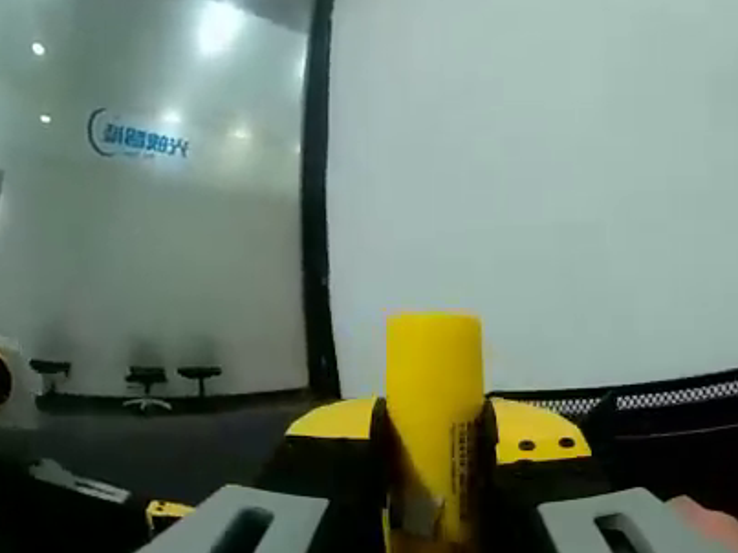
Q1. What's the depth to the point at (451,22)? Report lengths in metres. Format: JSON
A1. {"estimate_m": 0.618}

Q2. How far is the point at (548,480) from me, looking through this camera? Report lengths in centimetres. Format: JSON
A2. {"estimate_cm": 6.5}

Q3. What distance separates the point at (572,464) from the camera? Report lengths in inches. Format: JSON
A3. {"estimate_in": 2.7}

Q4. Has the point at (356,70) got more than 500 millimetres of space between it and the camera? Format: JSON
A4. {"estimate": true}

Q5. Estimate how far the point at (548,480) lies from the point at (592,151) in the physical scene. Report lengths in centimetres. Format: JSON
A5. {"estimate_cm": 48.2}

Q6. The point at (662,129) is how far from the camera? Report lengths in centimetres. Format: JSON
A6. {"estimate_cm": 34.3}

